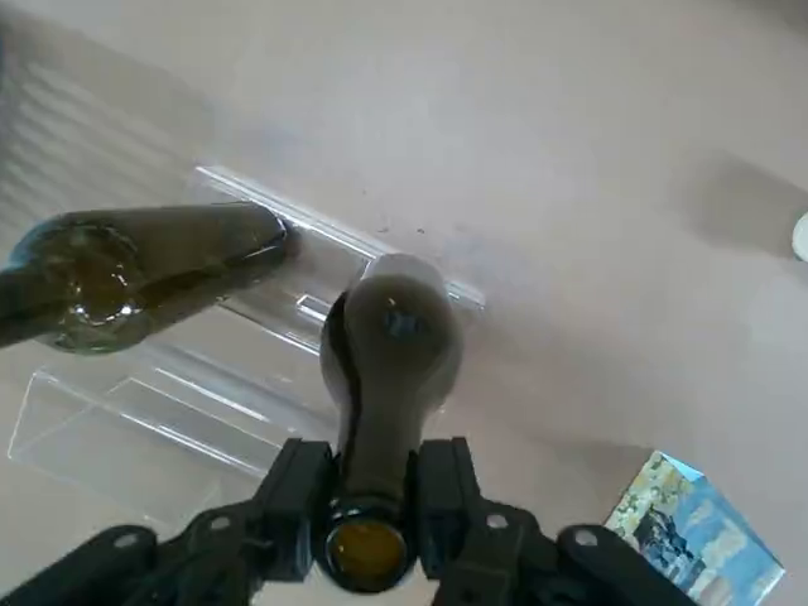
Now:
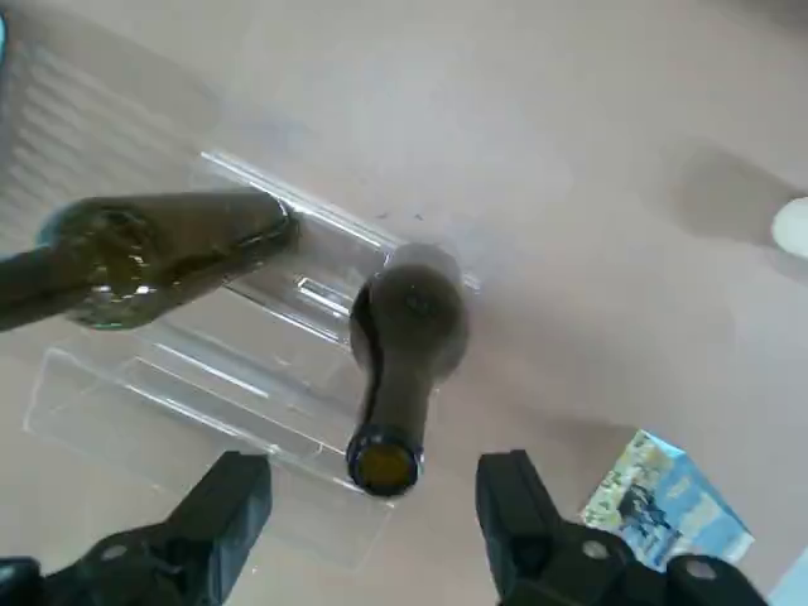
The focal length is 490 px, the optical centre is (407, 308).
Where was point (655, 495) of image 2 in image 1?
[675, 521]
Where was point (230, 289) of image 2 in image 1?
[225, 308]
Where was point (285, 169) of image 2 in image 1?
[283, 183]
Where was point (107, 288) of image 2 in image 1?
[83, 310]
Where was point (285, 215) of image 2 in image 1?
[284, 230]
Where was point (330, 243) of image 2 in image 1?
[329, 258]
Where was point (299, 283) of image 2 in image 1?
[299, 300]
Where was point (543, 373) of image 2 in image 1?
[553, 391]
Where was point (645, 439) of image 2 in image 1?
[662, 461]
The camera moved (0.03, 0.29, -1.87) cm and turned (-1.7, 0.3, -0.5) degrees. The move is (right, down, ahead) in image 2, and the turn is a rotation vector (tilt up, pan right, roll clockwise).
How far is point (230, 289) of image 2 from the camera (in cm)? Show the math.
Match in image 1: (225, 308)
Lens distortion: small
Corrected for the turn = (225, 308) rotated by (1.7, -0.3, 0.5) degrees = (222, 292)
Disparity in x = 222 − 230 = -8 px, too small to triangulate
Depth ≈ 49.8 cm
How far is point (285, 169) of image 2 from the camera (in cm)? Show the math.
Match in image 1: (283, 183)
Lens distortion: small
Corrected for the turn = (283, 183) rotated by (1.7, -0.3, 0.5) degrees = (280, 166)
Disparity in x = 280 − 285 = -5 px, too small to triangulate
Depth ≈ 46.8 cm
